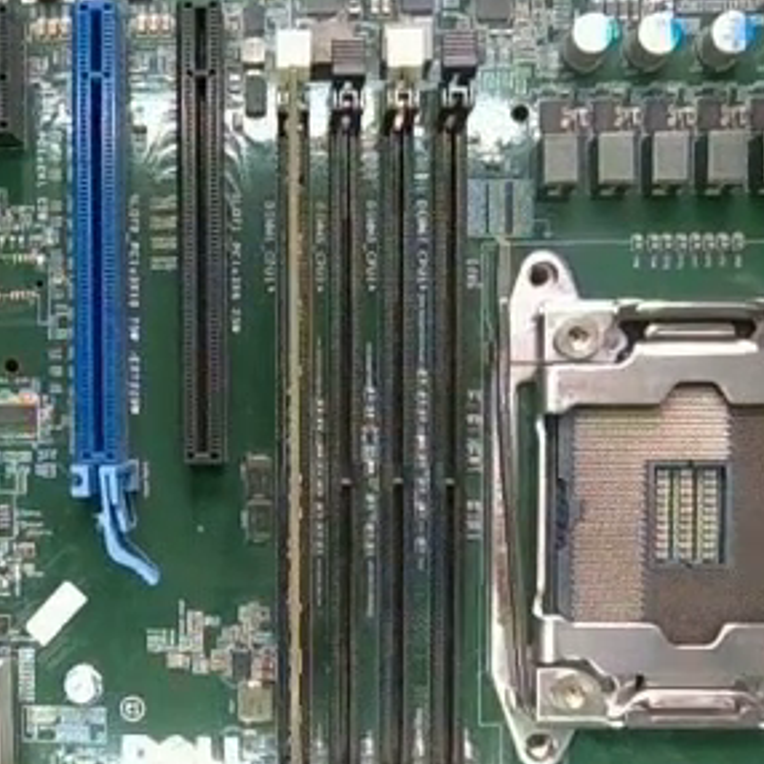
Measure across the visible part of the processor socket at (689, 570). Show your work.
True size: about 8.3 cm
Edge pixels: (689, 303), (689, 725)
Size in the image = 725 - 303 = 422 px
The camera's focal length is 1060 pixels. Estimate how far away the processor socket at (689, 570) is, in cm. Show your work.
Depth = focal length * true size / size in the image = 1060 * 8.3 / 422 = 20.8 cm
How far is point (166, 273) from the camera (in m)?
0.214
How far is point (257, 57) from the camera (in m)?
0.209
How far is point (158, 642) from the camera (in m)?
0.216
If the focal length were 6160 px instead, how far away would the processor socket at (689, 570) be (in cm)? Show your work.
Depth = focal length * true size / size in the image = 6160 * 8.3 / 422 = 121.2 cm
